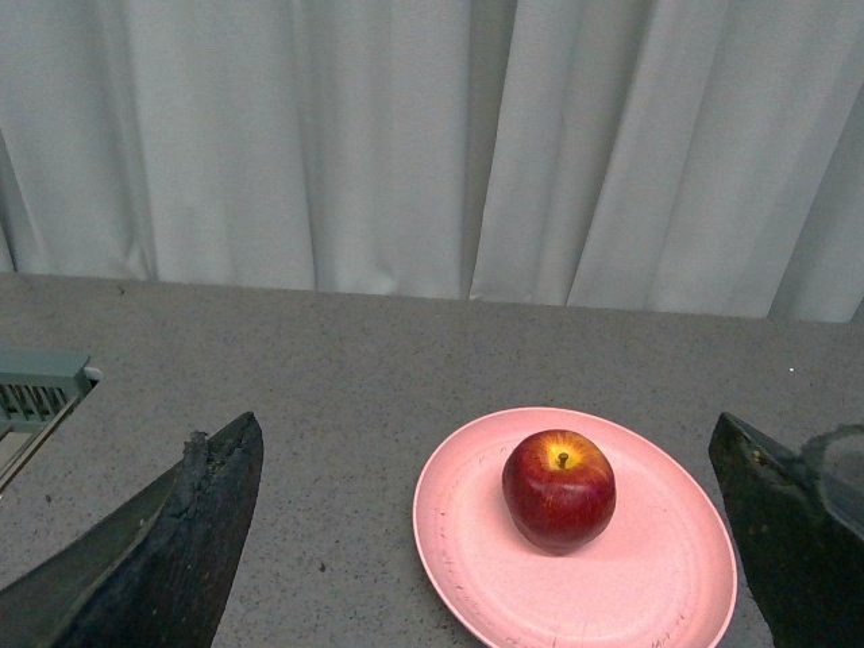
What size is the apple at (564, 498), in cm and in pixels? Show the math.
Real size ≈ 8.0 cm
Edge pixels: (532, 434), (586, 541)
Apparent size = sqrt((586 - 532)^2 + (541 - 434)^2) = 120 px
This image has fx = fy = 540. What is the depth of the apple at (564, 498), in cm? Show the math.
Distance = focal length * real size / apparent size = 540 * 8.0 / 120 = 36.0 cm
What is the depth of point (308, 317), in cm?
64.5
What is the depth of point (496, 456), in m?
0.458
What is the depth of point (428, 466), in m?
0.420
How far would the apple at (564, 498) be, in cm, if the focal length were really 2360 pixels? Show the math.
Distance = focal length * real size / apparent size = 2360 * 8.0 / 120 = 157.3 cm
